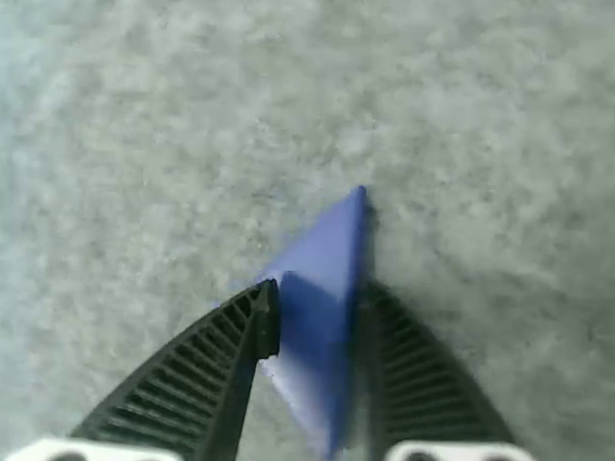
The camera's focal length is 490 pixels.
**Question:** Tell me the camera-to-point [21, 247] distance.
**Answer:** 0.180 m

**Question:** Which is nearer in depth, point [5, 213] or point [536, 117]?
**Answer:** point [536, 117]

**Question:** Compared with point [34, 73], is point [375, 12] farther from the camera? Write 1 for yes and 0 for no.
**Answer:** 0

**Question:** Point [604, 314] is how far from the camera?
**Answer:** 0.122 m

